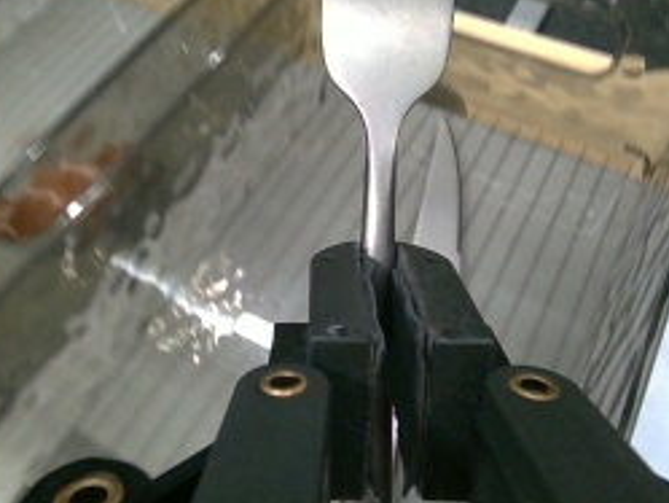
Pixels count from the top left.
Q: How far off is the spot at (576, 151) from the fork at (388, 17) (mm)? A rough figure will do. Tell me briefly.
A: roughly 201 mm
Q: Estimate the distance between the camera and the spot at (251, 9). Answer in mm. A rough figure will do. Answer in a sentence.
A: The depth is 232 mm.
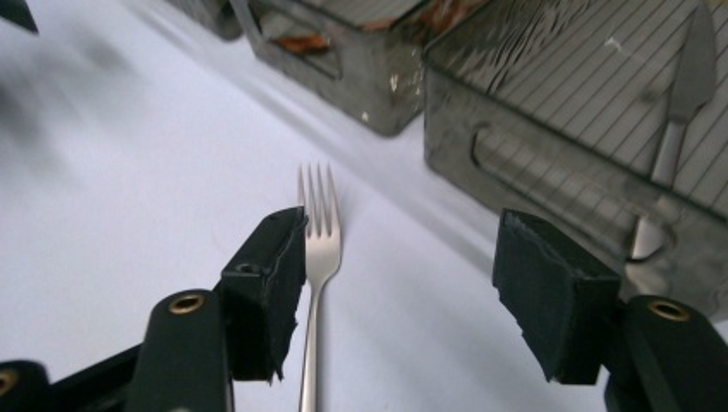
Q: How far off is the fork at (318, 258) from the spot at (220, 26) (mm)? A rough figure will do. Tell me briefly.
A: roughly 223 mm
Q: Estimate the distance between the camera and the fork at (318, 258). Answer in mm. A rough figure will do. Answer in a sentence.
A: The depth is 203 mm.
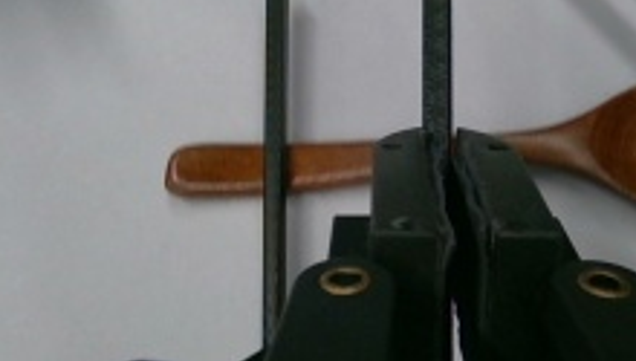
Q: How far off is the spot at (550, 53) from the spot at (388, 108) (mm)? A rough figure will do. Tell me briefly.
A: roughly 51 mm
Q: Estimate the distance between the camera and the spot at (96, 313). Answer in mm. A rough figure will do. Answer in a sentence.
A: The depth is 184 mm.
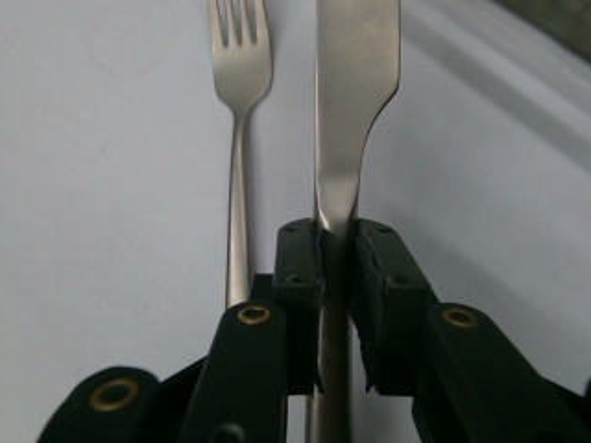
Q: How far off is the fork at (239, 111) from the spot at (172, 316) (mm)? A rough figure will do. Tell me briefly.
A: roughly 79 mm
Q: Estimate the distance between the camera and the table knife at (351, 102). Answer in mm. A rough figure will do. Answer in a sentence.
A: The depth is 92 mm.
